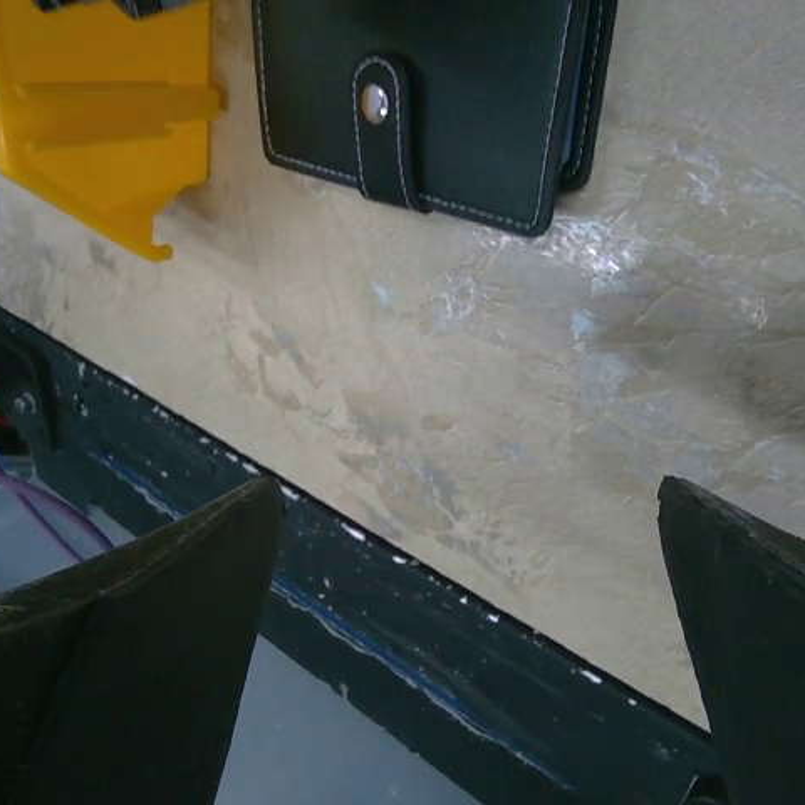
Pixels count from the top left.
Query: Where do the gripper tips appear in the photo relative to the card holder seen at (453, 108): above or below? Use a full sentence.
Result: The gripper tips appear below the card holder seen at (453, 108) in the photo.
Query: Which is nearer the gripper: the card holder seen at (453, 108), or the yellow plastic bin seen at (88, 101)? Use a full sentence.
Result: Measured against the card holder and the yellow plastic bin, the gripper tips sit closer to the card holder.
